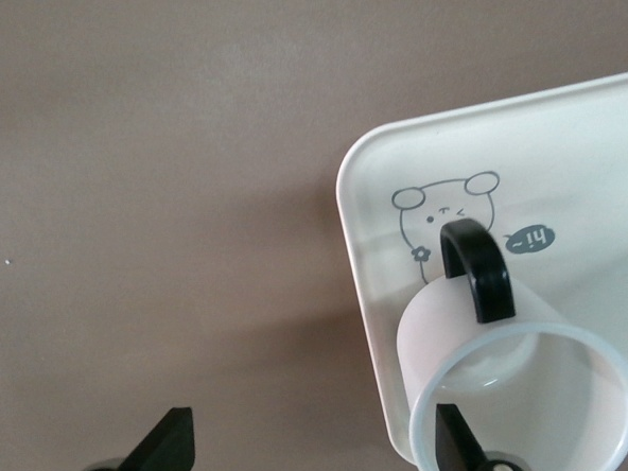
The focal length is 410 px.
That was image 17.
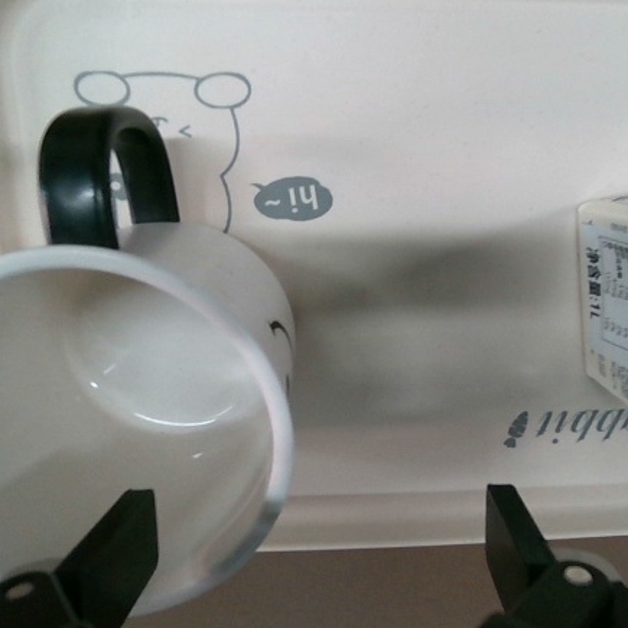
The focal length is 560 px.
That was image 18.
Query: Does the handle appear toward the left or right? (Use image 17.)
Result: right
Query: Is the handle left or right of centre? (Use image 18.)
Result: left
